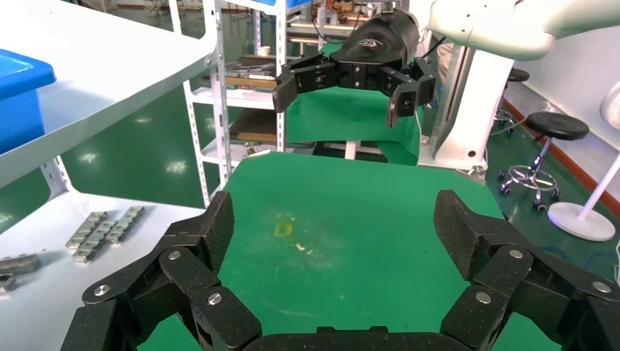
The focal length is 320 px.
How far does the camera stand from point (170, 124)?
2.89m

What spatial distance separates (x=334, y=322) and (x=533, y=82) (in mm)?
3679

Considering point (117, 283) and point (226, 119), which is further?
point (226, 119)

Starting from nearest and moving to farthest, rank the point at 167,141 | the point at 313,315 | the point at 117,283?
the point at 117,283
the point at 313,315
the point at 167,141

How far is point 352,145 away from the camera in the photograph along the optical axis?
1.49 metres

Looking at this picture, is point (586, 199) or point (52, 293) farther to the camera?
point (586, 199)

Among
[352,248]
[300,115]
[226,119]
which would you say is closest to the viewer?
[352,248]

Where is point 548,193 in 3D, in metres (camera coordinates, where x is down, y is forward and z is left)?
(0.102, 2.299, -1.736)

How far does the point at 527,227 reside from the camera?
2.01 metres

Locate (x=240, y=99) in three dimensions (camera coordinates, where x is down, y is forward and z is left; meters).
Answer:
(-0.362, 1.447, 0.321)

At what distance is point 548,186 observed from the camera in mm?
2325

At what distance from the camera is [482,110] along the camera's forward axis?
1822 millimetres

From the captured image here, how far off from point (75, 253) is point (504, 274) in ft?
2.51

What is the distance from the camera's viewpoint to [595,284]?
0.09 m

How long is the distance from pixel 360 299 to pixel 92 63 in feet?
1.71

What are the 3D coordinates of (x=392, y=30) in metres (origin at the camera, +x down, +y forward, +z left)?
(-0.162, 0.344, -0.089)

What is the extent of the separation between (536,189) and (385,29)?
2.52m

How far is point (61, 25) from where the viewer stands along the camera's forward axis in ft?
1.48

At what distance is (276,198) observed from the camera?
2.134 feet

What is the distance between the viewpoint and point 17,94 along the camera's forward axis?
238mm

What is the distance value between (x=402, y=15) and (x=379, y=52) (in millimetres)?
94

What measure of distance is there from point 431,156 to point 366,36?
1.88 metres

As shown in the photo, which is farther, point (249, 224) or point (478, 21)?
point (249, 224)
